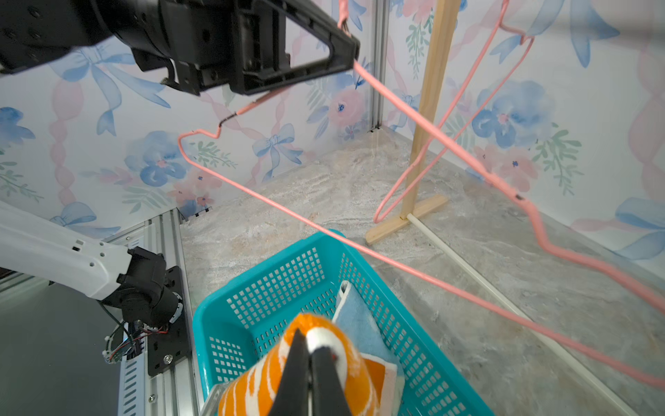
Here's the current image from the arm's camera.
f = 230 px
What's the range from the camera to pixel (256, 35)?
14.8 cm
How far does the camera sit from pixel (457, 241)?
48.9 cm
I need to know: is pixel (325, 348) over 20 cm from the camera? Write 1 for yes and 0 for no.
0
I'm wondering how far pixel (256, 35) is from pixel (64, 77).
54.1 cm
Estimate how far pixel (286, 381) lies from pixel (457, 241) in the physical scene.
52.1 cm
